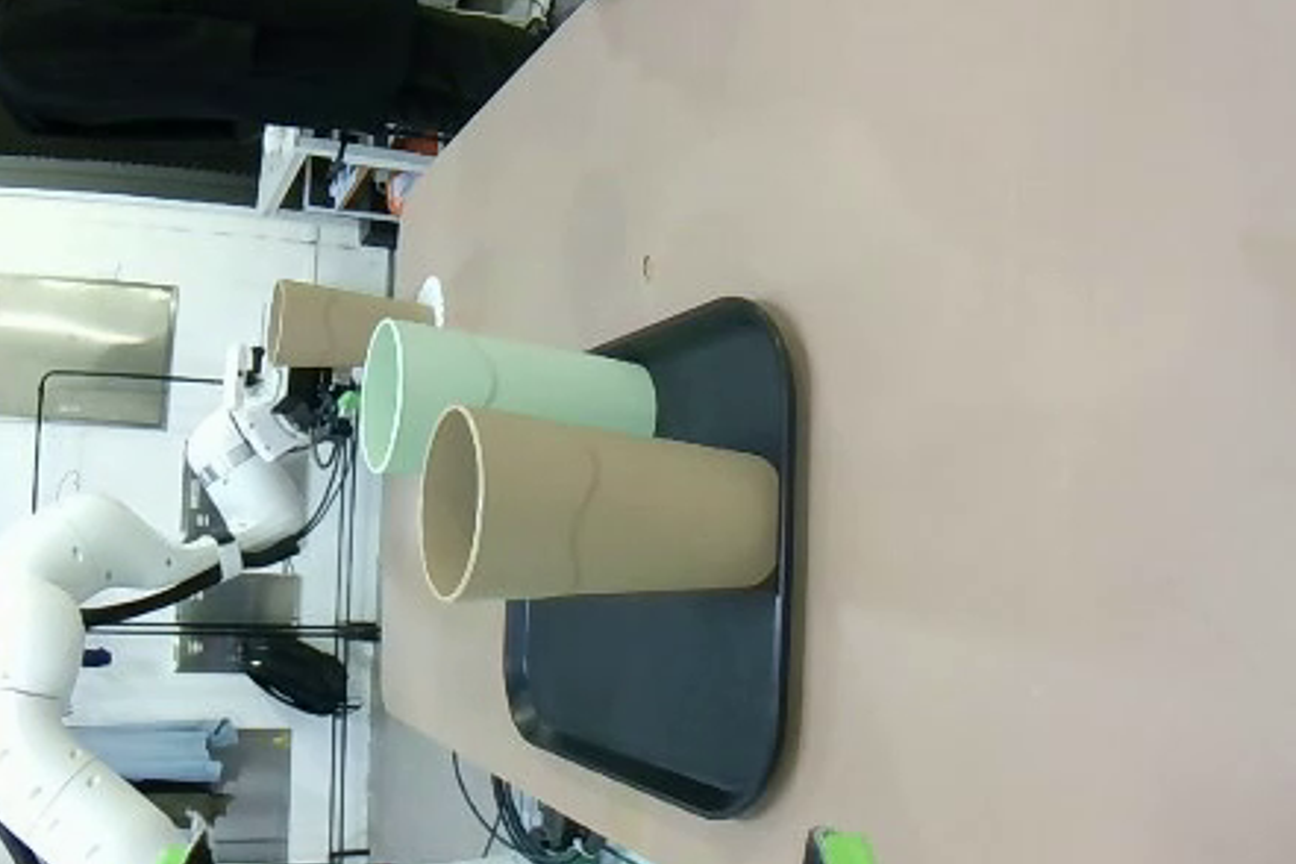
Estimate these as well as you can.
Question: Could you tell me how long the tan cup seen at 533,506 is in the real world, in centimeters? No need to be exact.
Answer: Approximately 17 centimeters

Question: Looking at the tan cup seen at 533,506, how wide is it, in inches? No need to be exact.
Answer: Approximately 3 inches

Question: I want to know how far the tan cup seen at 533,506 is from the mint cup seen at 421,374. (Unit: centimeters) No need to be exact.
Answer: Approximately 15 centimeters

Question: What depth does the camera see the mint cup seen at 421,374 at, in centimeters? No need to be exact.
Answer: Approximately 54 centimeters

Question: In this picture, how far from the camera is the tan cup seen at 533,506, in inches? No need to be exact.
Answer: Approximately 17 inches

